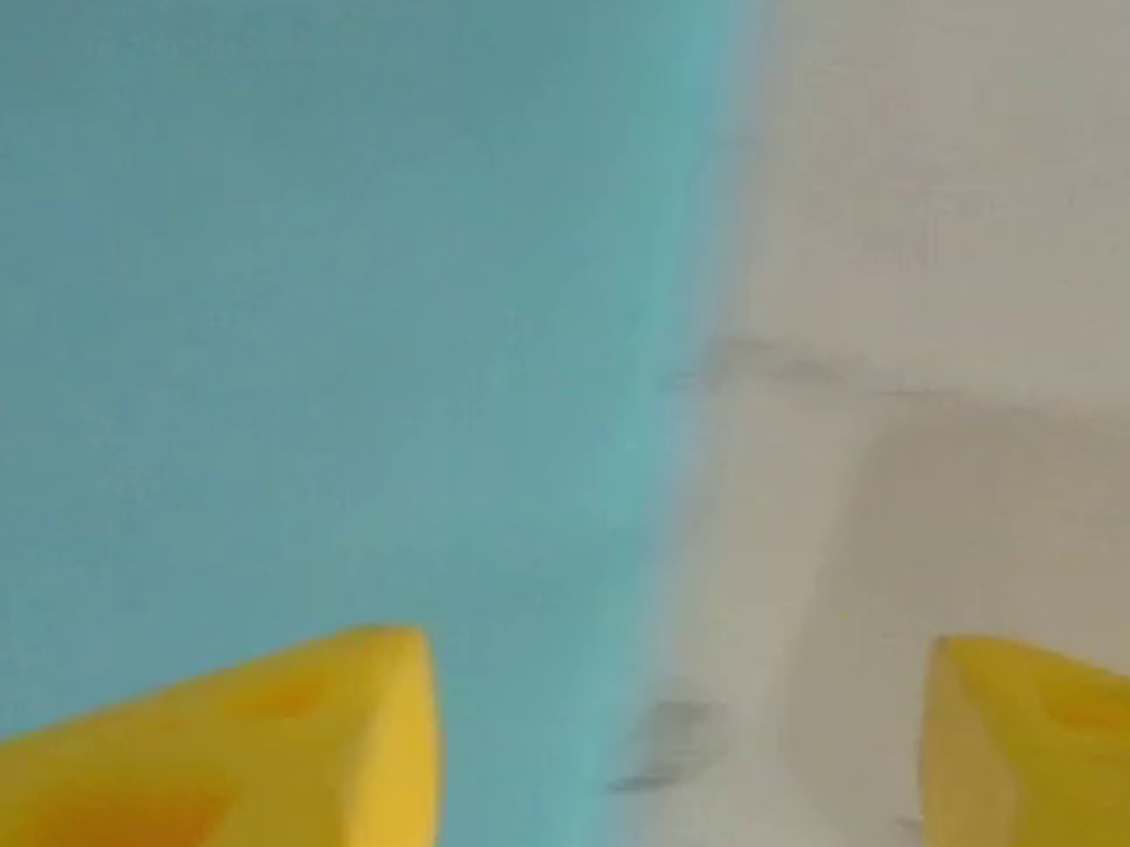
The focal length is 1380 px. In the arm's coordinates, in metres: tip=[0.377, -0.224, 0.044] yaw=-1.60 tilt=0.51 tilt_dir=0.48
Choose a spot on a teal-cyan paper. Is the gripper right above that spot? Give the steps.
Teal-cyan paper: at (253, 148)
Where the gripper would land: (776, 571)
Error right in the picture ≈ -0.055 m
Error up in the picture ≈ 0.038 m
Picture right, in the arm's axes = (cos(yaw), sin(yaw)) = (cos(-1.60), sin(-1.60)) = (-0.029, -1.000)
Picture up, in the arm's axes = (-sin(yaw), cos(yaw)) = (1.000, -0.029)
Move = error right * picture right + error up * picture up = -0.055 * (-0.029, -1.000) + 0.038 * (1.000, -0.029) = (0.040, 0.054) m
Goal = tip + move = (0.377, -0.224) + (0.040, 0.054) = (0.417, -0.170) m
Length of the move = sqrt(0.040^2 + 0.054^2) = 0.067 m
Lined up (within 0.02 m)? 0.067 >= 0.02, so no
